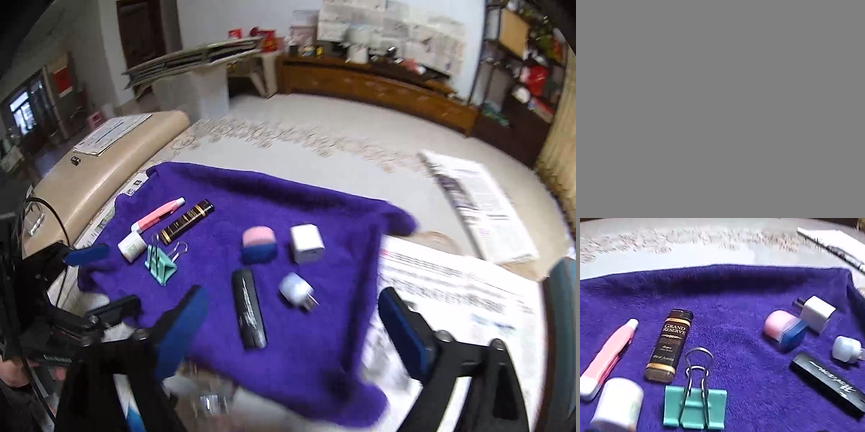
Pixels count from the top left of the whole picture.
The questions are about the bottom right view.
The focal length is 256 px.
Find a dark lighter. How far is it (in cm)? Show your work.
Position in the image: (669, 351)
Opposite edges: (656, 342), (682, 350)
Size in the image = √((682 − 656)² + (350 − 342)²) = 27 px
True size ≈ 2.3 cm
Depth = focal length × true size / size in the image = 256 × 2.3 / 27 = 21.8 cm
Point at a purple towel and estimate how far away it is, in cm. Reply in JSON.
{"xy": [752, 388], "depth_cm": 20.3}
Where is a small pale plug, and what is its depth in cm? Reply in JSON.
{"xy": [847, 348], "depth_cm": 21.7}
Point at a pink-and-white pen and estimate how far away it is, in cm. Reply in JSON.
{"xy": [605, 365], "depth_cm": 19.4}
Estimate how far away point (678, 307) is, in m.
0.261
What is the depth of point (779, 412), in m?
0.189
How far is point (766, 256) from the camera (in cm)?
38.5
